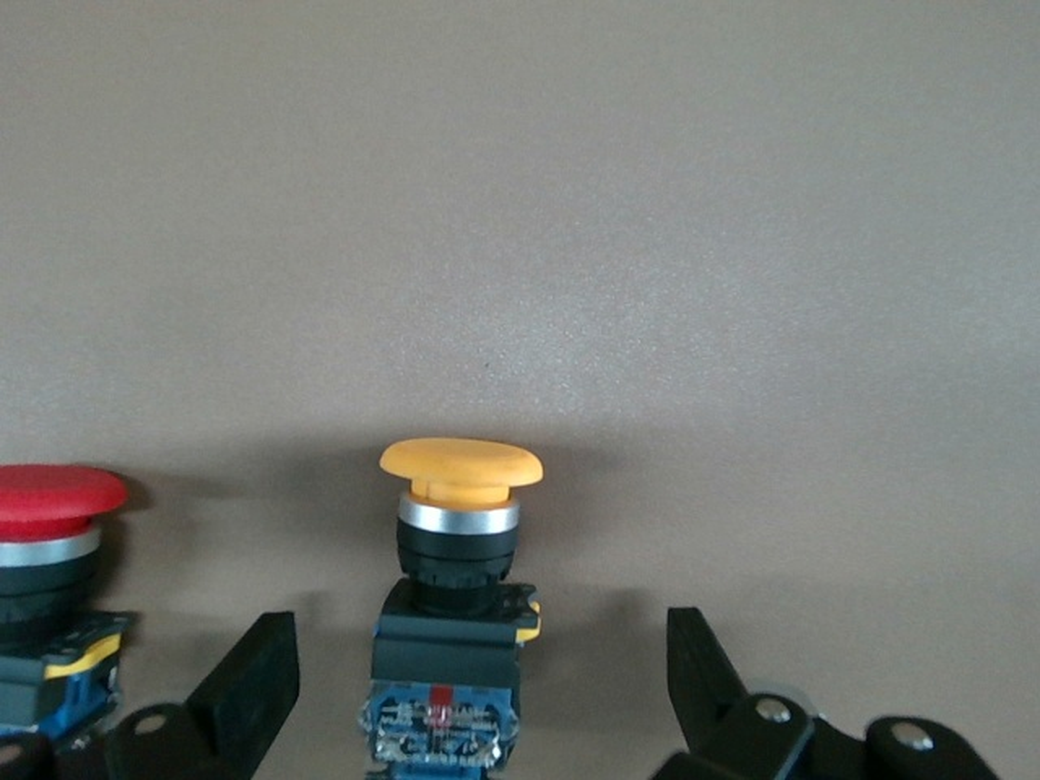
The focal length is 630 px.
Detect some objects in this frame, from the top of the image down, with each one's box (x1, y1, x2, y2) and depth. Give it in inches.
yellow push button switch: [380, 437, 543, 510], 5.9 in
red push button switch: [0, 465, 128, 543], 5.9 in

